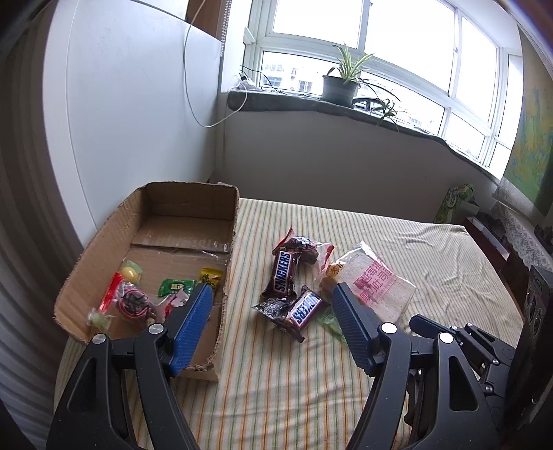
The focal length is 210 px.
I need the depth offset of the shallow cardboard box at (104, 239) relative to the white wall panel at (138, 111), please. -6.1cm.
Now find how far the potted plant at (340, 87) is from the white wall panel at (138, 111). 69.0cm.
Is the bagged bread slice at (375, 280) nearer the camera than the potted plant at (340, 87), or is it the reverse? The bagged bread slice.
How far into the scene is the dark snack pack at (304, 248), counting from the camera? 27.3cm.
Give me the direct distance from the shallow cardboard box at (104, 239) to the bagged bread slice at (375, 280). 32.9cm.
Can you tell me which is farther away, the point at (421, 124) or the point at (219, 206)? The point at (421, 124).
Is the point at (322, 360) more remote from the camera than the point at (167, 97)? No.
